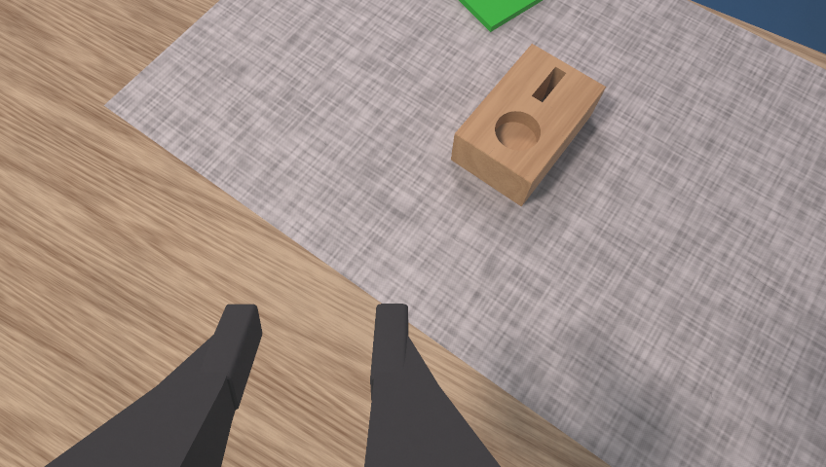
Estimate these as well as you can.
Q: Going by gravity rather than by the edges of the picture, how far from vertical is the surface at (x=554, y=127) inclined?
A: approx. 90°
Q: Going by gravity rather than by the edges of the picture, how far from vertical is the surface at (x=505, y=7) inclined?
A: approx. 90°
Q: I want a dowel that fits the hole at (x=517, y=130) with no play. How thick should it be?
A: approx. 0.03 m
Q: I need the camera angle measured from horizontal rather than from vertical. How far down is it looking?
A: approx. 68°
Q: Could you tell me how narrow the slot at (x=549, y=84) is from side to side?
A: approx. 0.01 m
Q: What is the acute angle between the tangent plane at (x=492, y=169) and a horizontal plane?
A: approx. 90°
